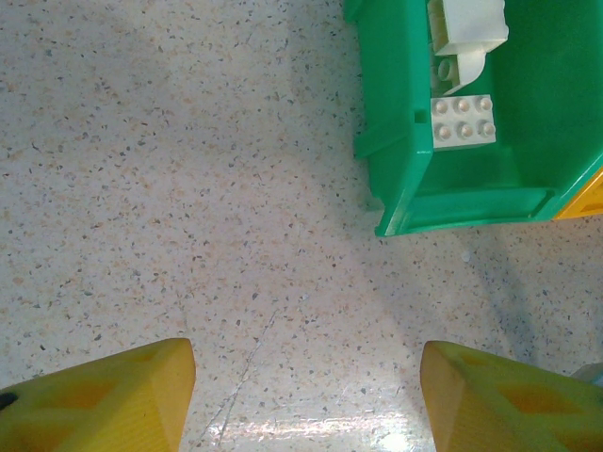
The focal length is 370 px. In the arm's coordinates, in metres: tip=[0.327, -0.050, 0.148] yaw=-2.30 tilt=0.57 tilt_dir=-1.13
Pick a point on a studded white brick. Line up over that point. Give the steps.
Studded white brick: at (462, 121)
Where the gripper would land: (253, 290)
Offset right in the picture ≈ 0.129 m
Offset up in the picture ≈ 0.107 m
Picture right, in the arm's axes = (cos(yaw), sin(yaw)) = (cos(-2.30), sin(-2.30)) = (-0.666, -0.746)
Picture up, in the arm's axes = (-sin(yaw), cos(yaw)) = (0.746, -0.666)
Move = offset right × picture right + offset up × picture up = 0.129 × (-0.666, -0.746) + 0.107 × (0.746, -0.666) = (-0.006, -0.167) m
Target = tip + move = (0.327, -0.050) + (-0.006, -0.167) = (0.321, -0.217) m
Distance to move = √((-0.006)² + (-0.167)²) = 0.167 m
Lined up before the move (within 0.02 m)? 0.167 ≥ 0.02, so no
